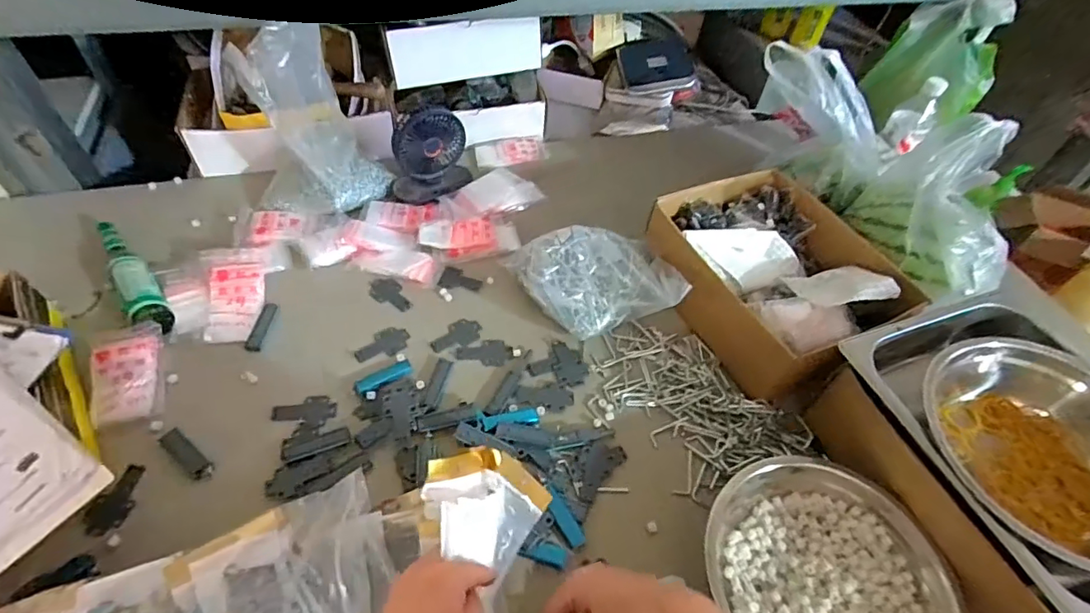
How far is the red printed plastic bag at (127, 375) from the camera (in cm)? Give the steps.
Opposite edges: (128, 327), (128, 422)
True span ≈ 12.0 cm
Span in pixels = 422 - 327 = 95 px
Focal length ≈ 530 px
Distance = focal length · true span / span in pixels = 530 · 12.0 / 95 = 66.9 cm
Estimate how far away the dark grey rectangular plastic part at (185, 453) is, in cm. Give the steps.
Opposite edges: (165, 432), (208, 477)
True span ≈ 7.3 cm
Span in pixels = √((208 - 165)² + (477 - 432)²) = 62 px
Distance = focal length · true span / span in pixels = 530 · 7.3 / 62 = 62.4 cm
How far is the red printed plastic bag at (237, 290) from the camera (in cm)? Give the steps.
Opposite edges: (233, 247), (233, 343)
True span ≈ 13.8 cm
Span in pixels = 343 - 247 = 96 px
Distance = focal length · true span / span in pixels = 530 · 13.8 / 96 = 76.2 cm
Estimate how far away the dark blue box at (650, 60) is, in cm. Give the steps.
Opposite edges: (619, 71), (691, 57)
True span ≈ 16.1 cm
Span in pixels = √((691 - 619)² + (71 - 57)²) = 73 px
Distance = focal length · true span / span in pixels = 530 · 16.1 / 73 = 116.9 cm
